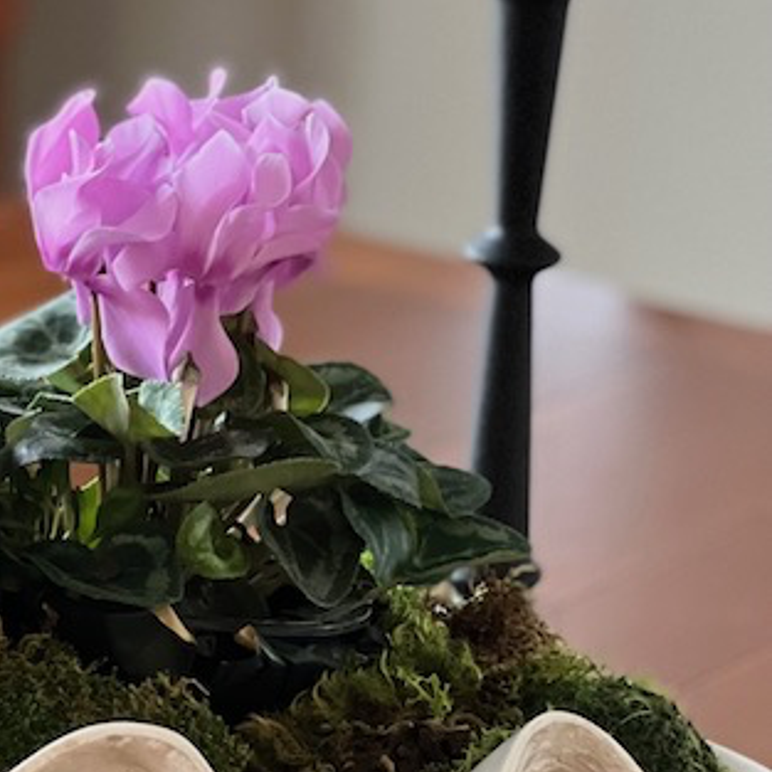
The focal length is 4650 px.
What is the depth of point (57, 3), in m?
4.57
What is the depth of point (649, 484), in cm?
186.8
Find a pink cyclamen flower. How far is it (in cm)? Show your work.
Position in the image: (186, 218)
Endpoints: (72, 284), (341, 124)
Size in the image = √((341 - 72)² + (284 - 124)²) = 313 px
Actual size ≈ 8.2 cm
Distance = focal length × actual size / size in the image = 4650 × 8.2 / 313 = 121.8 cm
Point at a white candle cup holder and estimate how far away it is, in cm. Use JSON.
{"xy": [529, 6], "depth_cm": 146.0}
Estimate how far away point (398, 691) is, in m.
1.27
